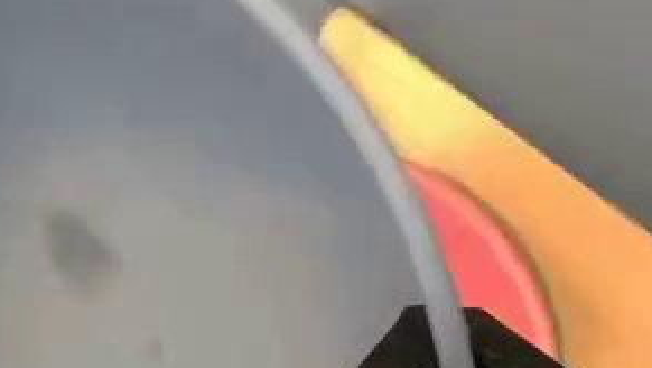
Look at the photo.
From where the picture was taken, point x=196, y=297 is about 14 cm away.
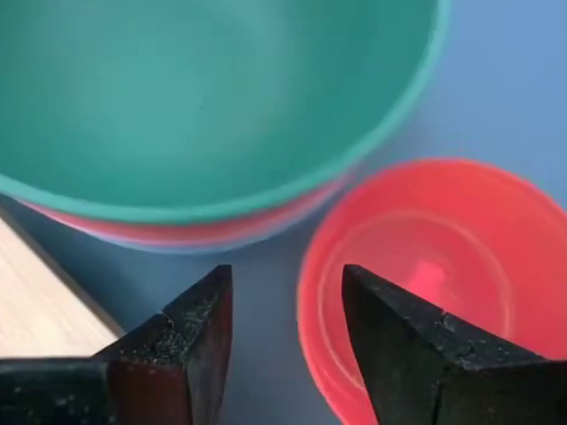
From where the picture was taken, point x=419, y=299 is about 8 cm away.
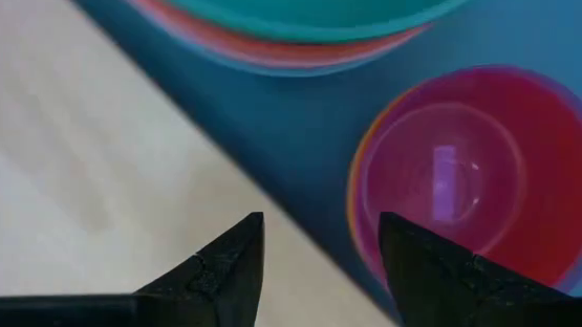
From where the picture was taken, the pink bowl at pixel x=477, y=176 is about 18 cm away.
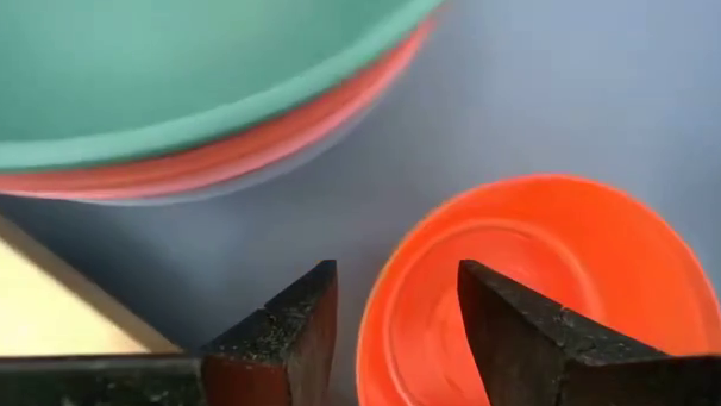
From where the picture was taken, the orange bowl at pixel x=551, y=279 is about 13 cm away.
